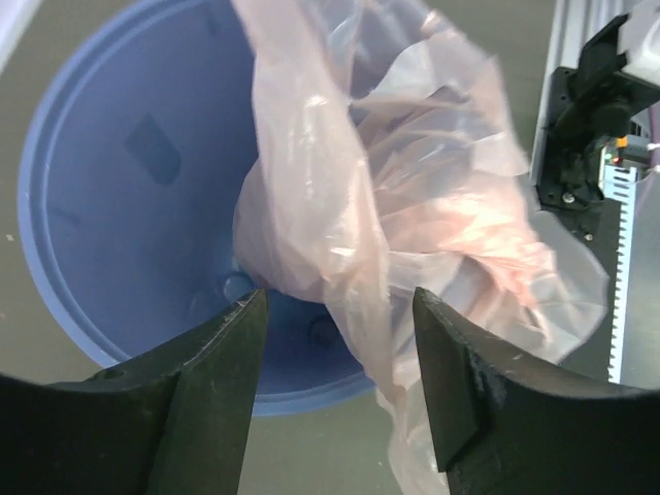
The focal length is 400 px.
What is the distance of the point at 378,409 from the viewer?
427 mm

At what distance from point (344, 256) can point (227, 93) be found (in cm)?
21.6

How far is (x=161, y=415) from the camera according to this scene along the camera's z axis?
0.208ft

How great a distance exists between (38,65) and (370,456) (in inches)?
25.40

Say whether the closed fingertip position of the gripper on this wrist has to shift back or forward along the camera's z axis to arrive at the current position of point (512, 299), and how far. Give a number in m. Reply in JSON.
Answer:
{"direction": "forward", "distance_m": 0.026}

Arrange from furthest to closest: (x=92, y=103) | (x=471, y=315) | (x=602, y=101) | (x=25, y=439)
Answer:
(x=602, y=101), (x=92, y=103), (x=471, y=315), (x=25, y=439)

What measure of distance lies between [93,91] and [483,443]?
0.250 meters

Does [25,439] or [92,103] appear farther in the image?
[92,103]

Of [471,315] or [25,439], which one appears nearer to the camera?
[25,439]

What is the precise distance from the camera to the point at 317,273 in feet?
0.488

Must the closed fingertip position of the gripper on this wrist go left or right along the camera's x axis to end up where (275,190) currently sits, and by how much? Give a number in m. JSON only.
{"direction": "left", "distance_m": 0.023}

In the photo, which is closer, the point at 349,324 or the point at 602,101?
the point at 349,324

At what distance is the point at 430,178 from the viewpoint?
17.5 cm

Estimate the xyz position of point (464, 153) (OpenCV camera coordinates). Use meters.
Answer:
(0.059, -0.043, 0.182)

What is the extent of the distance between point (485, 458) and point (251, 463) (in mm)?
401

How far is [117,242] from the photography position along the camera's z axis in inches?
9.68

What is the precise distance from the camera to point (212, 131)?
0.323m

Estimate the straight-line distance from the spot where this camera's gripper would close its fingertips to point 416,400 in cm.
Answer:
5.1

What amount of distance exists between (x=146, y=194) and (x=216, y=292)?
0.172m

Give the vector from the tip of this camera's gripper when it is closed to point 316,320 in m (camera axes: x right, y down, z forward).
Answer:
(-0.022, 0.060, 0.295)

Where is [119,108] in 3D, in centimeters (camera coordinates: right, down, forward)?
(-13.0, -8.4, 24.0)

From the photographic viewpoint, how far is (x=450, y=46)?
20.7 centimetres

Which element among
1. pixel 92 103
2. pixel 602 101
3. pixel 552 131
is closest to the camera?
pixel 92 103

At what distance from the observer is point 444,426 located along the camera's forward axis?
0.101 m

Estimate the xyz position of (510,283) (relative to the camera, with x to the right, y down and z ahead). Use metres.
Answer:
(0.076, 0.015, 0.173)

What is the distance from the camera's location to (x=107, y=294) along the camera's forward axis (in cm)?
21.9

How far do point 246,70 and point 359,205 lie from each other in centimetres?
20.1
